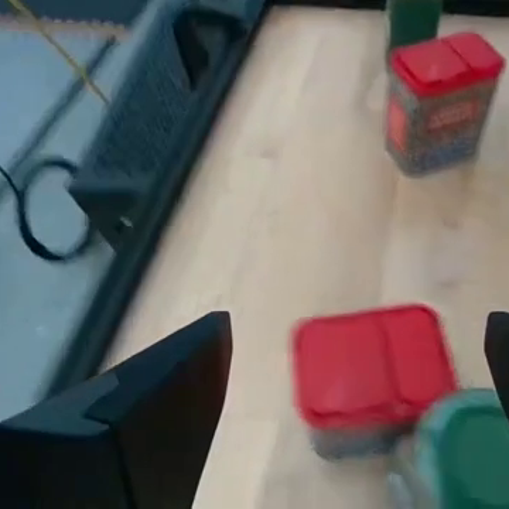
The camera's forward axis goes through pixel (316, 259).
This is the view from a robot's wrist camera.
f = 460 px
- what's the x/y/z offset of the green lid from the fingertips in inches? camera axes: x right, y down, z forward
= (1.5, 1.7, 1.2)
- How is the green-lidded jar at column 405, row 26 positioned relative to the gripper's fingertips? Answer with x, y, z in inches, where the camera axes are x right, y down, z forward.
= (2.5, -8.3, 10.5)
